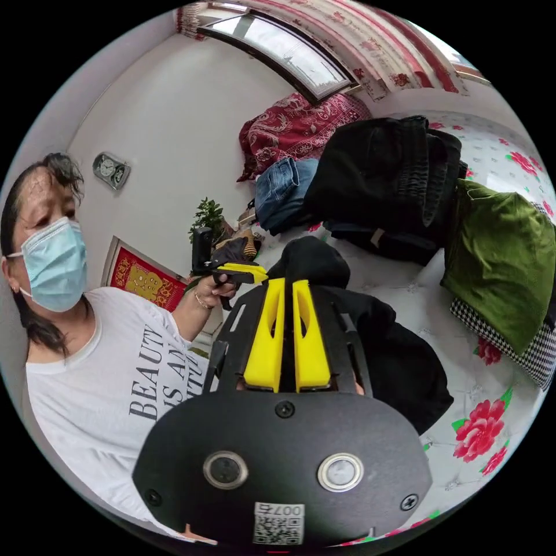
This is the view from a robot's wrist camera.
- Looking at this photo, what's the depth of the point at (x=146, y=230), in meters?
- The point at (x=146, y=230) sits about 1.504m away.
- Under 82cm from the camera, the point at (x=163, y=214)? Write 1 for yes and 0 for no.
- 0
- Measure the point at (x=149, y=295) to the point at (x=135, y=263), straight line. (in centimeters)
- They're about 53.4cm apart.
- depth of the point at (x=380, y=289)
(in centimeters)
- The camera is 39.9cm from the point at (x=380, y=289).
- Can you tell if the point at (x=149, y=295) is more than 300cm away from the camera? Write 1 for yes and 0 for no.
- 0
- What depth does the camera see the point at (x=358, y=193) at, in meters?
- Depth: 0.289m.
